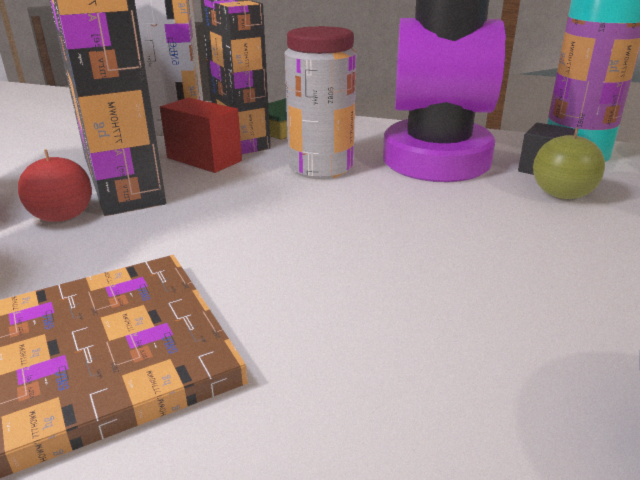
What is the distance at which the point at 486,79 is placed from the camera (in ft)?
1.807

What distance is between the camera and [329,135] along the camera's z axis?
0.577m

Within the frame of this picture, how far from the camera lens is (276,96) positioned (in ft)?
12.190

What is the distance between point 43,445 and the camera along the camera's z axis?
0.946 feet

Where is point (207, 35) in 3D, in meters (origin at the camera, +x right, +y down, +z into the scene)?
(-0.132, -0.239, 0.663)

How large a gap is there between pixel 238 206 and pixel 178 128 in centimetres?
14.2

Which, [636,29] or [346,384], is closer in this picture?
[346,384]

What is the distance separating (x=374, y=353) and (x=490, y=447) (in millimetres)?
93

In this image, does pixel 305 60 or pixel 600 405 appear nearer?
pixel 600 405

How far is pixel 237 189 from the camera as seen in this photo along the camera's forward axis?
1.918 feet

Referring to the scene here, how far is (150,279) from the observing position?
41.3cm

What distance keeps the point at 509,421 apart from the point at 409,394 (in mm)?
57

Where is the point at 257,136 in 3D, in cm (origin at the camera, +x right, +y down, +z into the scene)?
(-7.4, -12.2, 66.9)

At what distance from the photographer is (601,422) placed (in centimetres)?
31.3

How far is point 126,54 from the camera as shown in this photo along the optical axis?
0.478 m

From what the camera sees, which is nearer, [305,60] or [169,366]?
[169,366]

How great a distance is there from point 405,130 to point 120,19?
12.45 inches

